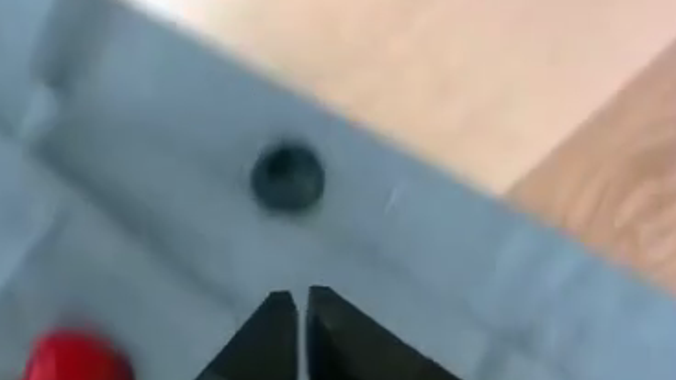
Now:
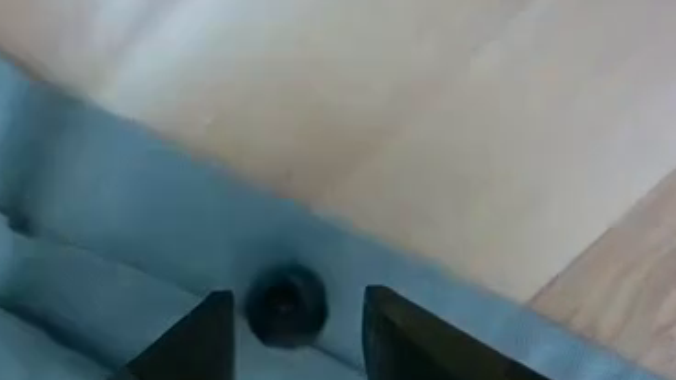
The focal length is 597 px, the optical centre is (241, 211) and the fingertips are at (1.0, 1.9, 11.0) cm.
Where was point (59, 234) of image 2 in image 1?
[93, 104]
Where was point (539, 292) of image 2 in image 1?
[516, 183]
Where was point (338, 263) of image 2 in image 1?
[336, 148]
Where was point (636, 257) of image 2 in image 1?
[601, 157]
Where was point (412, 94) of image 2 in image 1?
[397, 9]
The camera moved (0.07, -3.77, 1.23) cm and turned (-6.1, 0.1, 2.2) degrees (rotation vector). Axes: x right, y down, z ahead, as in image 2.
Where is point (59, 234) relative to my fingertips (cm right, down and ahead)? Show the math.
In image 1: (93, 104)
Lens distortion: small
Corrected for the turn = (93, 104) rotated by (6.1, -0.1, -2.2) degrees = (83, 43)
Shift in y = 43 - 234 = -191 px
Pixels from centre = 43 - 211 = -168 px
Depth = (focal length × move down - pixels from centre × move ahead) / shift = (597 × (-3.77) - (-168) × 1.23) / (-191) = (-2250.69 - (-206.64)) / (-191) = -2044.05 / (-191) = 10.7 cm
Right of the camera = (x - centre x) × depth / focal length = (59 - 241) × 10.7 / 597 = -3.3 cm
Down from the camera = (y - centre y) × depth / focal length = (234 - 211) × 10.7 / 597 = 0.4 cm
Offset = (right, down, depth) - fingertips = (-3.3, 0.4, 10.7) - (1.0, 1.9, 11.0) = (-4.3, -1.5, -0.3) cm
If I closed now, would that point be between the fingertips? maybe
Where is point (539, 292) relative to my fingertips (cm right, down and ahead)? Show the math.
In image 1: (516, 183)
Lens distortion: small
Corrected for the turn = (516, 183) rotated by (6.1, -0.1, -2.2) degrees = (515, 108)
Shift in y = 108 - 292 = -184 px
Pixels from centre = 108 - 211 = -103 px
Depth = (focal length × move down - pixels from centre × move ahead) / shift = (597 × (-3.77) - (-103) × 1.23) / (-184) = (-2250.69 - (-126.69)) / (-184) = -2124 / (-184) = 11.5 cm
Right of the camera = (x - centre x) × depth / focal length = (539 - 241) × 11.5 / 597 = 5.7 cm
Down from the camera = (y - centre y) × depth / focal length = (292 - 211) × 11.5 / 597 = 1.6 cm
Offset = (right, down, depth) - fingertips = (5.7, 1.6, 11.5) - (1.0, 1.9, 11.0) = (4.7, -0.3, 0.5) cm
If I closed now, would that point be between the fingertips? maybe
